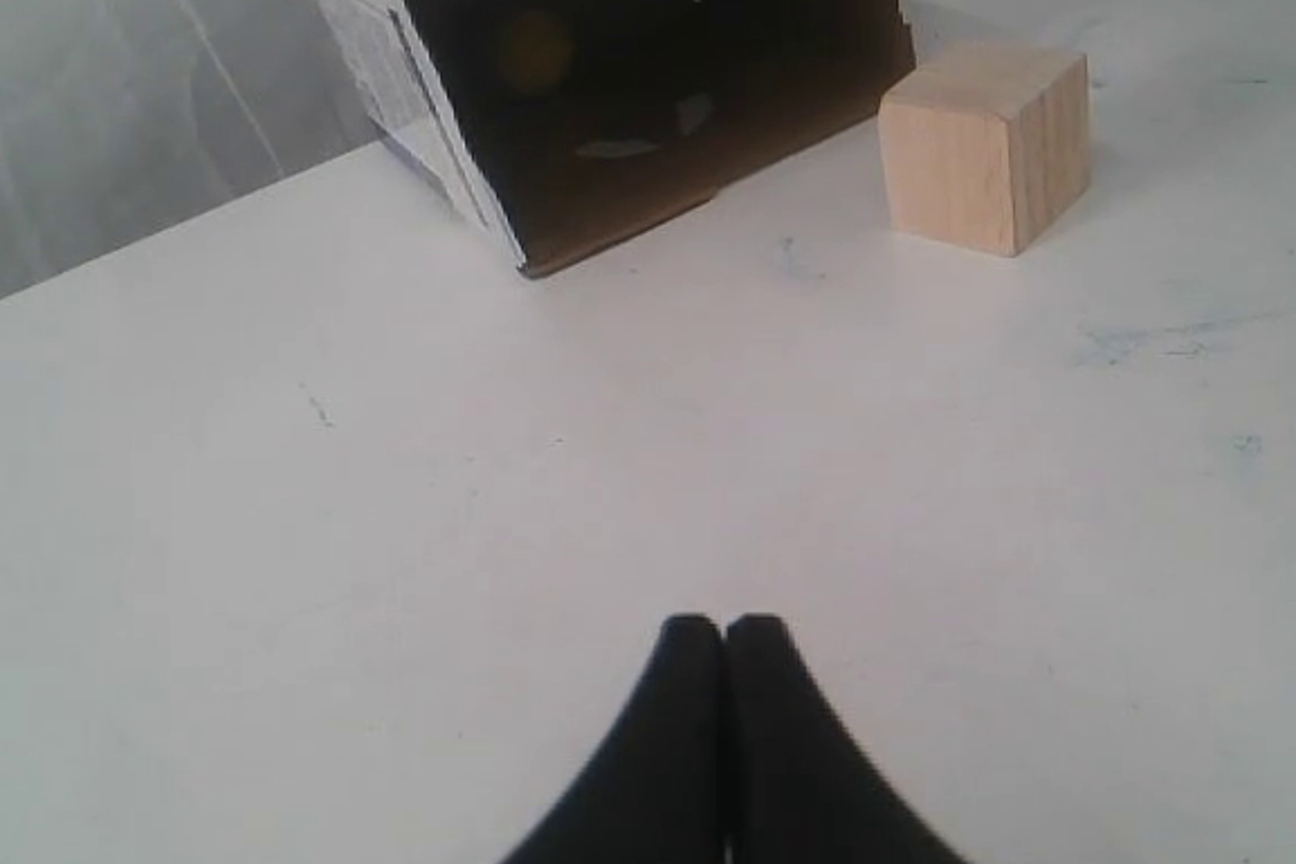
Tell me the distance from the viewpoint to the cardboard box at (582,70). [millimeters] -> 499 mm.
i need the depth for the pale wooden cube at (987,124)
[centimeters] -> 41.0 cm.
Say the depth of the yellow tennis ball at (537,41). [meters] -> 0.462 m.
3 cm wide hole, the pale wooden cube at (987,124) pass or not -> No.
